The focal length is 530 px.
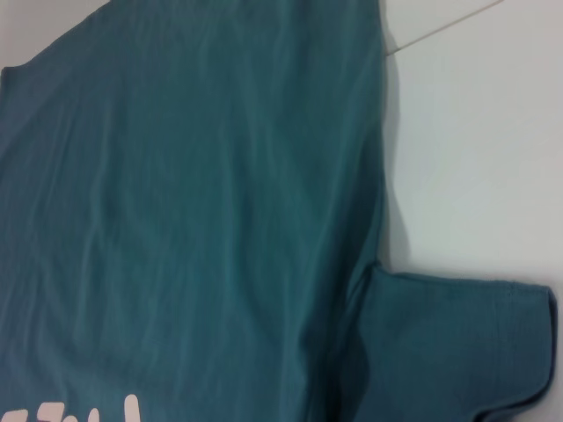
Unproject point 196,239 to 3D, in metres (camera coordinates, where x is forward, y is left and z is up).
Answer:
(0.352, 0.059, -0.017)

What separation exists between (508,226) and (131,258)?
257 millimetres

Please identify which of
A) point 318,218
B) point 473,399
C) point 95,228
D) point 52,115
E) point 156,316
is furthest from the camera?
point 52,115

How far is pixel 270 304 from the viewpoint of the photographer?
28.9 centimetres

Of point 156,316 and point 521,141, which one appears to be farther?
point 156,316

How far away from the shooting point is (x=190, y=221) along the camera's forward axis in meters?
0.365

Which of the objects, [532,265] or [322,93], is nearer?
[532,265]

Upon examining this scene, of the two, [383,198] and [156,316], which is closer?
[383,198]

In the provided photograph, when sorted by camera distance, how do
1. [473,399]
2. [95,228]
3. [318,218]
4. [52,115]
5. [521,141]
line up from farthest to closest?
1. [52,115]
2. [95,228]
3. [318,218]
4. [521,141]
5. [473,399]

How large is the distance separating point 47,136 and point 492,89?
0.460 metres

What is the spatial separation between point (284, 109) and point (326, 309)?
0.522ft

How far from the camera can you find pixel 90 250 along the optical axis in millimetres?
420

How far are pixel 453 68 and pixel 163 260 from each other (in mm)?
219

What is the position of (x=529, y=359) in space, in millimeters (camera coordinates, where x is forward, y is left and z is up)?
(206, -93, -55)

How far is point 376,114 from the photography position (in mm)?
309

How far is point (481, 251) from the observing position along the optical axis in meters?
0.238

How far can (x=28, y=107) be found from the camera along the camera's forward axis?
64.2cm

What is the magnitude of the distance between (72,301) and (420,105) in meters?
0.284

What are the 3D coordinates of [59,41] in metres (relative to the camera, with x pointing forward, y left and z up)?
(0.690, 0.291, 0.221)

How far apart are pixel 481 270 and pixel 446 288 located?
17mm

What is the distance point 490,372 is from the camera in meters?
0.211

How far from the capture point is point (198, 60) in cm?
46.1

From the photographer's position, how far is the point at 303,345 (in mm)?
248
